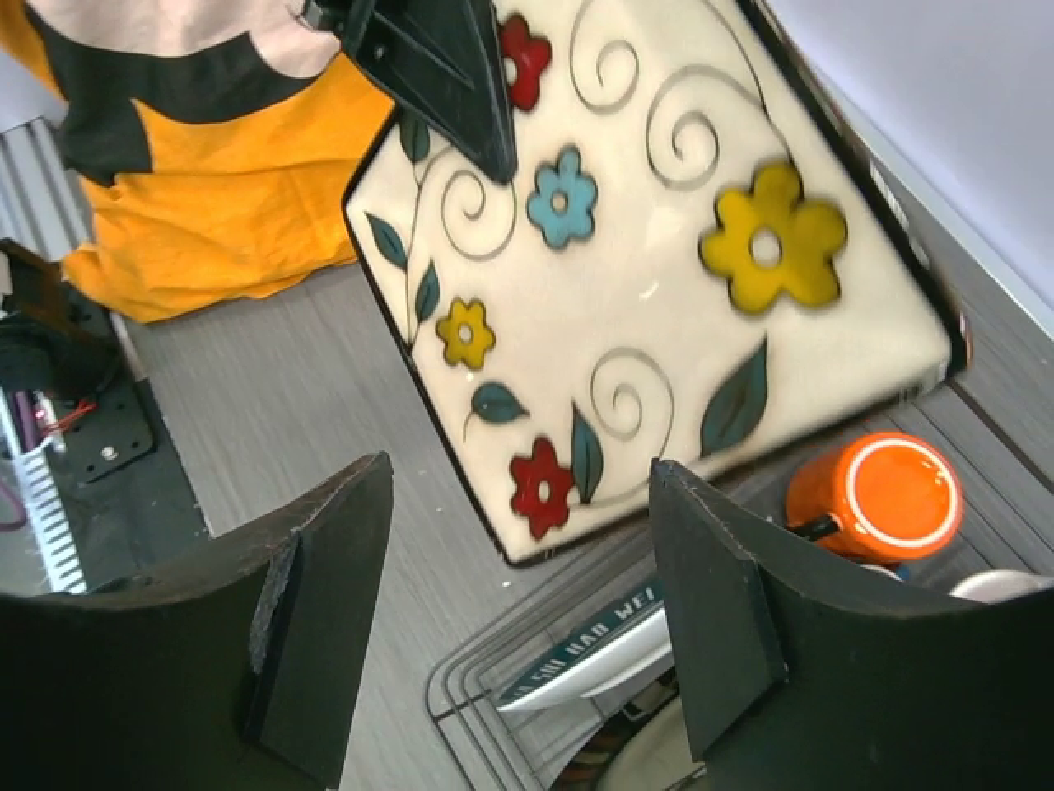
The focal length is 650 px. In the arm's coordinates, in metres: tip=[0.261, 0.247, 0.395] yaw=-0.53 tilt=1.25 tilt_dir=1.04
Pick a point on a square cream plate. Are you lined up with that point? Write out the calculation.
Square cream plate: at (694, 284)
Where the gripper would land, going straight down: (528, 558)
Offset right in the picture ~ 0.058 m
Offset up in the picture ~ 0.078 m
Picture right, in the arm's axes = (cos(yaw), sin(yaw)) = (cos(-0.53), sin(-0.53)) = (0.863, -0.506)
Picture up, in the arm's axes = (-sin(yaw), cos(yaw)) = (0.506, 0.863)
Move = offset right * picture right + offset up * picture up = 0.058 * (0.863, -0.506) + 0.078 * (0.506, 0.863) = (0.090, 0.038) m
Target = tip + move = (0.261, 0.247) + (0.090, 0.038) = (0.351, 0.285) m
Distance to move = sqrt(0.090**2 + 0.038**2) = 0.098 m
Lined up (within 0.02 m)? 0.098 >= 0.02, so no
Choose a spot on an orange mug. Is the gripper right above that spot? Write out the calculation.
Orange mug: at (880, 501)
Where the gripper would land, going straight down: (528, 558)
Offset right in the picture ~ 0.223 m
Offset up in the picture ~ 0.049 m
Picture right, in the arm's axes = (cos(yaw), sin(yaw)) = (cos(-0.53), sin(-0.53)) = (0.863, -0.506)
Picture up, in the arm's axes = (-sin(yaw), cos(yaw)) = (0.506, 0.863)
Move = offset right * picture right + offset up * picture up = 0.223 * (0.863, -0.506) + 0.049 * (0.506, 0.863) = (0.217, -0.071) m
Target = tip + move = (0.261, 0.247) + (0.217, -0.071) = (0.478, 0.176) m
Distance to move = sqrt(0.217**2 + (-0.071)**2) = 0.228 m
Lined up (within 0.02 m)? 0.228 >= 0.02, so no
